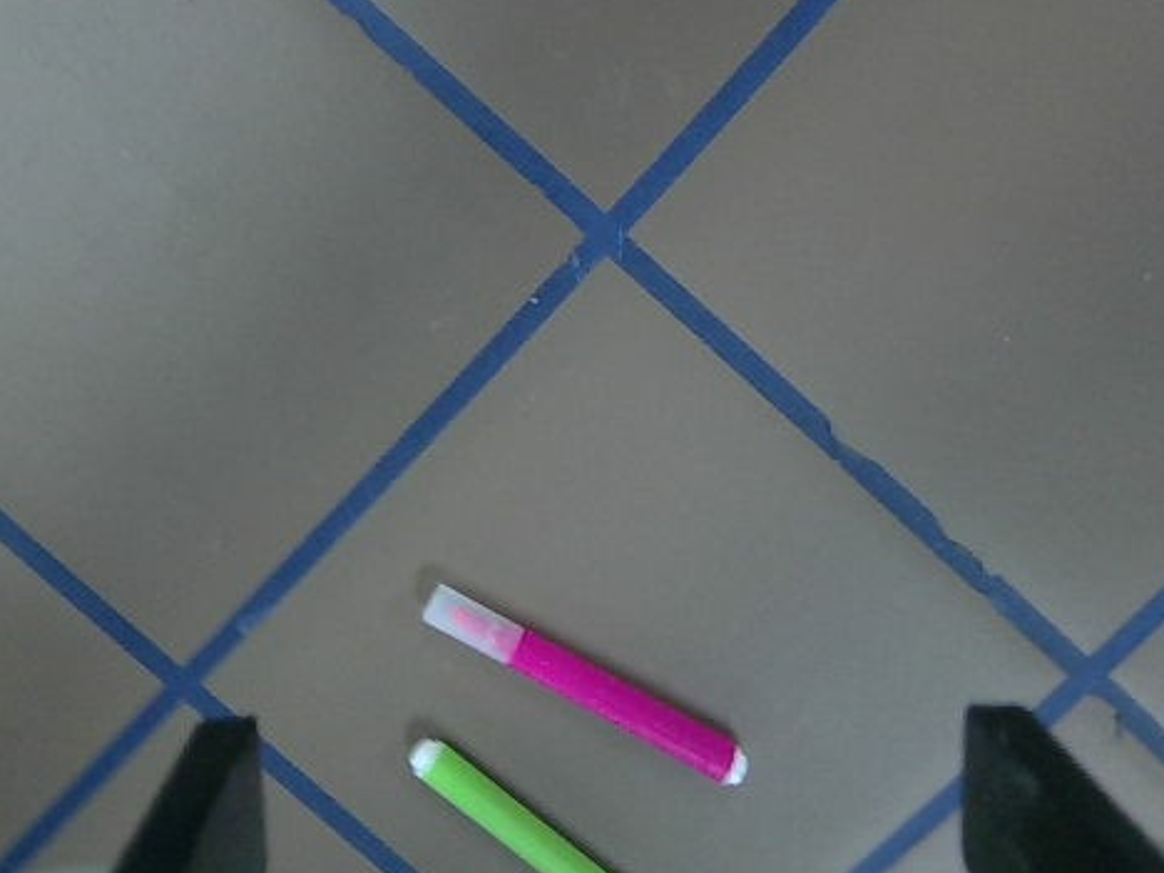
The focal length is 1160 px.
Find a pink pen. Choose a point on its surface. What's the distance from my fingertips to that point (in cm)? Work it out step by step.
Where the fingertips would meet: at (604, 737), depth ~ 16.0 cm
Pink pen: at (660, 725), depth ~ 42.5 cm
Ahead = object depth - fingertip depth = 42.5 - 16.0 = 26.5 cm
Right of the fingertips ~ 4.0 cm
Down from the fingertips ~ 9.1 cm
Total distance = sqrt(ahead**2 + right**2 + down**2) = sqrt(26.5**2 + 4.0**2 + 9.1**2) = 28.3 cm
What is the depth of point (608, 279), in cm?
41.3
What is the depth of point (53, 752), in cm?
46.0
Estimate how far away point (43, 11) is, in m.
0.41
